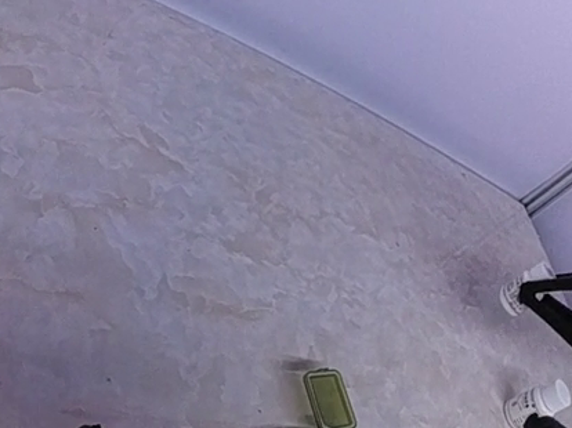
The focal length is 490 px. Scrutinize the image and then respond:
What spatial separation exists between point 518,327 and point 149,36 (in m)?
0.513

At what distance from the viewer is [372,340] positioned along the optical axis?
1.187 ft

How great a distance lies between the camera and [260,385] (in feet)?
0.920

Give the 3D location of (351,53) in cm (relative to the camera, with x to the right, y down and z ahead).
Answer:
(8.0, -20.0, 58.1)

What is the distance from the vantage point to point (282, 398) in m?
0.284

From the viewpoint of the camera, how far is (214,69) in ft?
1.487

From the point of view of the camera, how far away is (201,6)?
51.1cm

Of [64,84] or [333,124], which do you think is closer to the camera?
[64,84]

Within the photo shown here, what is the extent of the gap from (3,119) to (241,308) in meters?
0.198

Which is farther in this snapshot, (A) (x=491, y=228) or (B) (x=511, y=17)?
(A) (x=491, y=228)

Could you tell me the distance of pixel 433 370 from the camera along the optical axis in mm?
382

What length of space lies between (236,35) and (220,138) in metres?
0.211

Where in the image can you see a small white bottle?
(513, 293)

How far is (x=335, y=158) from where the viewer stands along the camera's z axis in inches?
19.22

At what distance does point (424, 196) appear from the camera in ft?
1.853

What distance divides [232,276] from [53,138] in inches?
5.91

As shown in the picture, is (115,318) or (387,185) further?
(387,185)

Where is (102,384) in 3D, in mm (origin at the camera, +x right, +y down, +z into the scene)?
(-93, 85, 224)
